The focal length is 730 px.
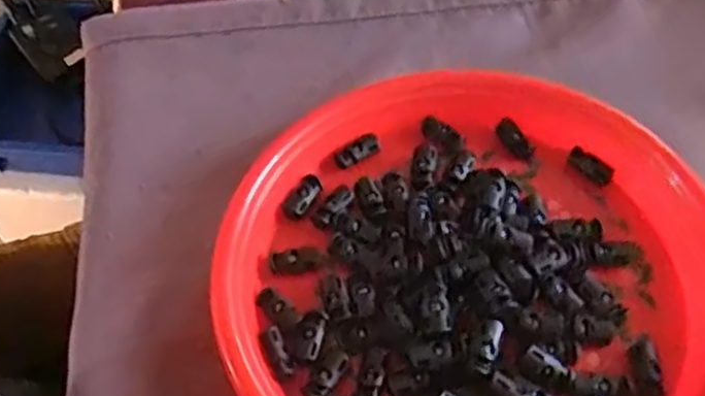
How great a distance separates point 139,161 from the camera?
0.441 metres

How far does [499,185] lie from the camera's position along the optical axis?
396mm

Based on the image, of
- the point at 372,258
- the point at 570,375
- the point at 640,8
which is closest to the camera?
the point at 570,375

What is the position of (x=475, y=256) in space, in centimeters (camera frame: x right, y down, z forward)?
(6.3, 3.0, 37.6)

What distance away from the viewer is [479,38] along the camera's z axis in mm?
489

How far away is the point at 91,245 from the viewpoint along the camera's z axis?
402mm

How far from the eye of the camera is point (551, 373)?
345 mm

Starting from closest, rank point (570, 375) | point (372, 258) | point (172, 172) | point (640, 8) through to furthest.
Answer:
point (570, 375)
point (372, 258)
point (172, 172)
point (640, 8)

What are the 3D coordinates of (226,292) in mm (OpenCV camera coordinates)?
(-63, 47, 360)

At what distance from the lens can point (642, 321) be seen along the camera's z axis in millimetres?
381

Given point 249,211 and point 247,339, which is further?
point 249,211

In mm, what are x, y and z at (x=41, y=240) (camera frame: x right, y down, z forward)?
(-298, 41, 696)

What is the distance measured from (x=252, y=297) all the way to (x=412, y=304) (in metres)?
0.083

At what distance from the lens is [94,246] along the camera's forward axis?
0.402 meters

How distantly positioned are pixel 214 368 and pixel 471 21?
287 millimetres

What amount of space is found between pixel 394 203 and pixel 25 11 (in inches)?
27.76

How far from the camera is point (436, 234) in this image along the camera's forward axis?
38.5 cm

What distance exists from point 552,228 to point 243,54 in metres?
0.235

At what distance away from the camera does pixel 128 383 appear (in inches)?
14.35

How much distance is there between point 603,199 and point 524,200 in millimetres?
55

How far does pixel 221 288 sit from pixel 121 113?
16.6 cm

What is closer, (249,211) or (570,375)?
(570,375)

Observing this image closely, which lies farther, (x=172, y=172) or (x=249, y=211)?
(x=172, y=172)
